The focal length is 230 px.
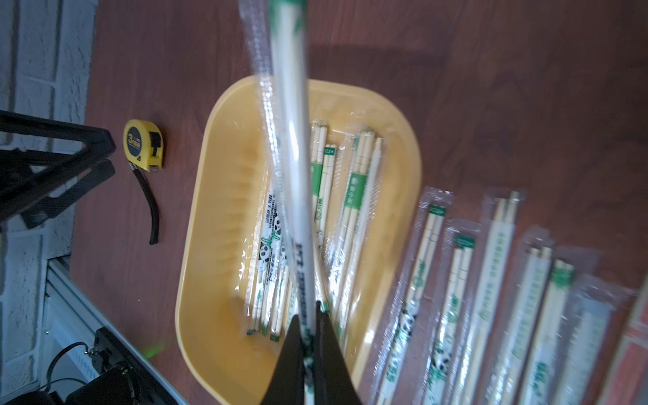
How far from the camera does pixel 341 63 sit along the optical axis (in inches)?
7.89

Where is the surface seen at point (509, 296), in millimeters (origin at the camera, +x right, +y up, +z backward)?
(135, -62, -157)

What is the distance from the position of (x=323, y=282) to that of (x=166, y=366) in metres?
0.290

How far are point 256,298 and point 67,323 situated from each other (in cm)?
49.0

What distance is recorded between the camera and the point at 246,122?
0.679 ft

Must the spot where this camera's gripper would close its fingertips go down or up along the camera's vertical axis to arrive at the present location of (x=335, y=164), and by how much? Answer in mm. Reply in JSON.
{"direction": "up", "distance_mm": 80}

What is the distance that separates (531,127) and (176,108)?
0.348 meters

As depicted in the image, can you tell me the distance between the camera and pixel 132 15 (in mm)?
315

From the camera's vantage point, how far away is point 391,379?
18.9cm

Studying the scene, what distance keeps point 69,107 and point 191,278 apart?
0.467 m

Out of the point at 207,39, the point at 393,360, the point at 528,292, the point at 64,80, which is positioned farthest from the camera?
the point at 64,80

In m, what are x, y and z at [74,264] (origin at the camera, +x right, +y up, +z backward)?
(-0.455, -0.114, -0.429)

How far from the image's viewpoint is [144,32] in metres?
0.304

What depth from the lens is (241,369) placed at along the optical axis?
21.5 centimetres

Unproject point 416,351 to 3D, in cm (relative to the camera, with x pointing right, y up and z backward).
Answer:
(8.1, -11.3, -18.2)

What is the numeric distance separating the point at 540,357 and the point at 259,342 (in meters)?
0.229

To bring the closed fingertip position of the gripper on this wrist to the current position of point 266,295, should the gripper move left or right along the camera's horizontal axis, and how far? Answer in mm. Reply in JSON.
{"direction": "left", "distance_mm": 51}

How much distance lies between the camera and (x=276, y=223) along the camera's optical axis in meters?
0.226

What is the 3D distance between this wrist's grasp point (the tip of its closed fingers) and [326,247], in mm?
112

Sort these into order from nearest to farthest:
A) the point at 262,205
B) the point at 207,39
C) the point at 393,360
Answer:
the point at 393,360
the point at 262,205
the point at 207,39

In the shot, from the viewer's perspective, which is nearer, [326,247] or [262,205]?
[326,247]

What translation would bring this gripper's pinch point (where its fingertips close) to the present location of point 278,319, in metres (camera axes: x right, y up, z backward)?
(-0.037, -0.060, -0.133)

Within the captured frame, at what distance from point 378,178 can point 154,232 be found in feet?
0.964

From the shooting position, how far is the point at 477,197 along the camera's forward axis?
0.163 m

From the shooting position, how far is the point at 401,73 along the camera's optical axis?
0.596ft

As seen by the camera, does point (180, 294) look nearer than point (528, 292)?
No
